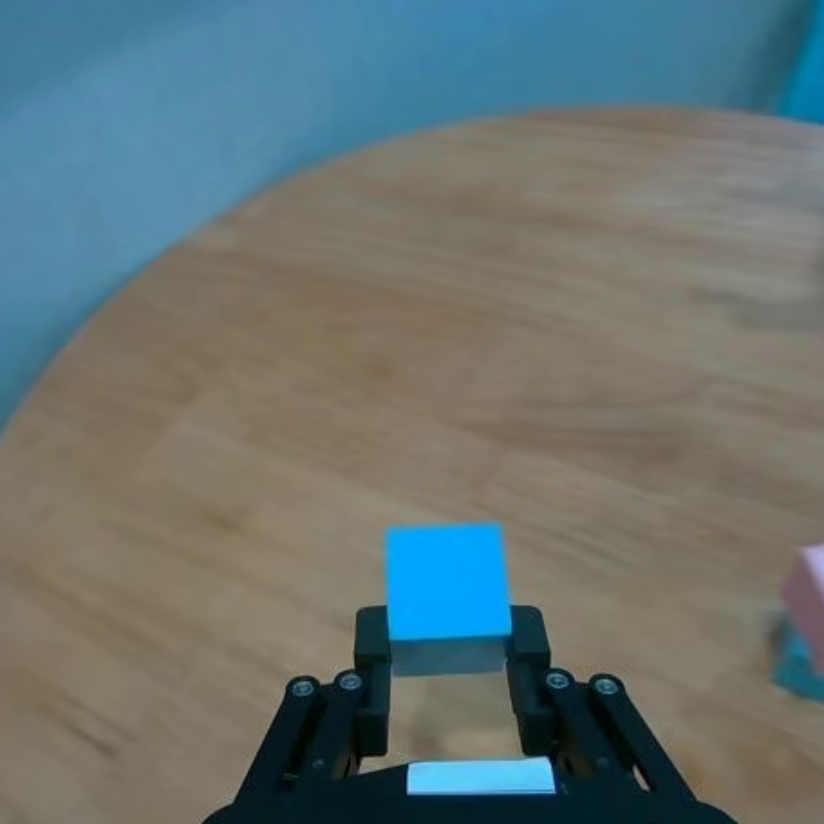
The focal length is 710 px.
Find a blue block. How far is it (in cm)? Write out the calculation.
Pixel: (447, 588)
Endpoints: (444, 525), (452, 673)
Span in the image = √((452 − 444)² + (673 − 525)²) = 148 px
Real span ≈ 3.6 cm
Distance = focal length × real span / span in the image = 710 × 3.6 / 148 = 17.3 cm
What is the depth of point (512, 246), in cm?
41.8
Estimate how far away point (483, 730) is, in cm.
25.4
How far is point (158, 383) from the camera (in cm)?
39.6
